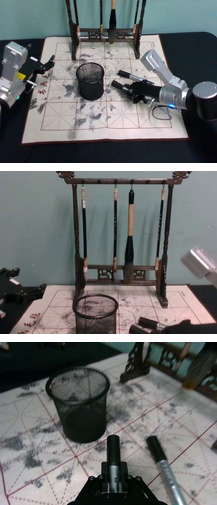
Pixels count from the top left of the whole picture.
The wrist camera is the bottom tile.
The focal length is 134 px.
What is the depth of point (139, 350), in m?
0.312
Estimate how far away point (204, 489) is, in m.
0.192
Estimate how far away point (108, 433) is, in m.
0.252
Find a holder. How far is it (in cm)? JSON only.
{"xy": [79, 402], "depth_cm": 16.2}
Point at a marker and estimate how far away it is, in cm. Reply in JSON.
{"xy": [113, 450], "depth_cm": 16.7}
